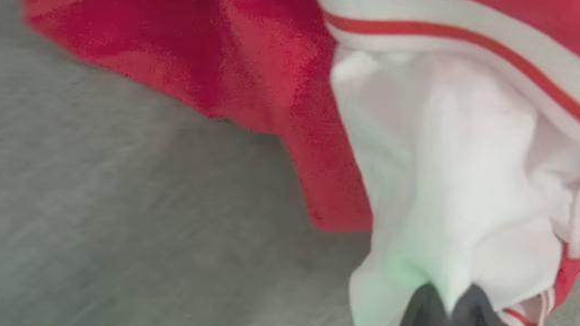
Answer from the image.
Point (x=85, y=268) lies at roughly 6 in from the camera.
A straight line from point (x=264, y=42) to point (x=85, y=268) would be 3 in long.
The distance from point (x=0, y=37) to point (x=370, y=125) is 4 in.
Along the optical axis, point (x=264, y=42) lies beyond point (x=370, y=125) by 1 in.
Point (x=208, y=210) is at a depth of 7 in.
